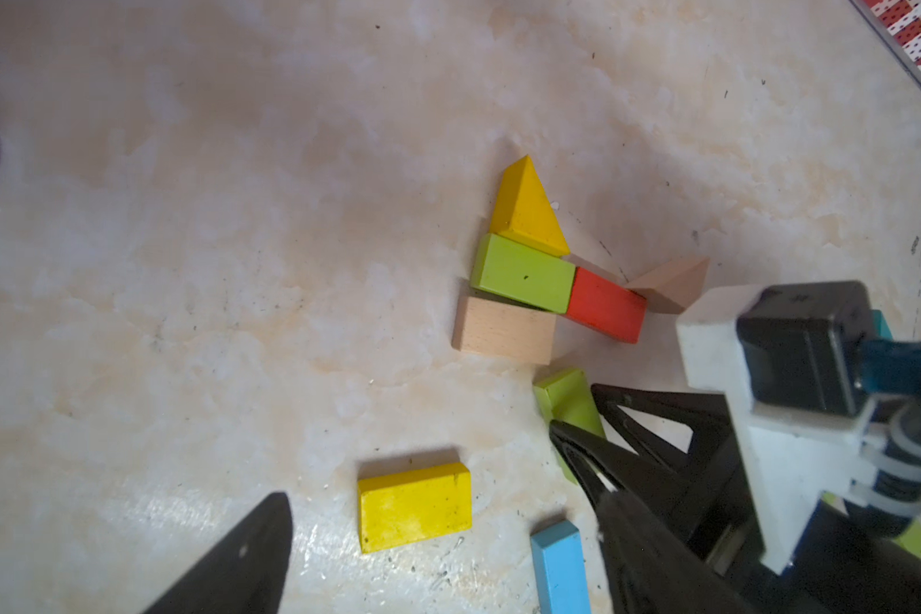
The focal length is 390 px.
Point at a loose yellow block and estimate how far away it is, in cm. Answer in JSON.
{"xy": [413, 507], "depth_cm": 20.3}
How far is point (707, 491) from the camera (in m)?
0.16
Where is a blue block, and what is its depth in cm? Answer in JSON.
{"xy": [559, 579], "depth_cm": 23.5}
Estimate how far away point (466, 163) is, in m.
0.23
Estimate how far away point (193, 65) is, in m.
0.18
